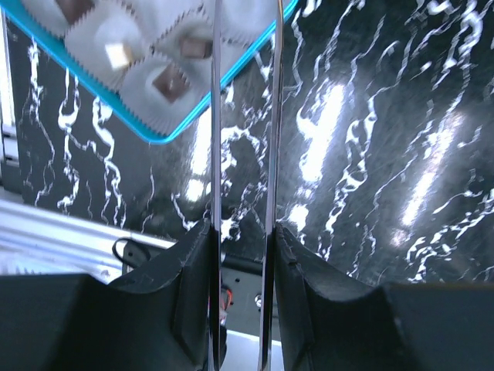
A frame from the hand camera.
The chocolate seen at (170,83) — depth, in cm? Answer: about 28.5 cm
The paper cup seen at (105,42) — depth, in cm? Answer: about 26.5 cm
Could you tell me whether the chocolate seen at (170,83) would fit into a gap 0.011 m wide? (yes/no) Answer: no
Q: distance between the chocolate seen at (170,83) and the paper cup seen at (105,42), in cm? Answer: about 6.5 cm
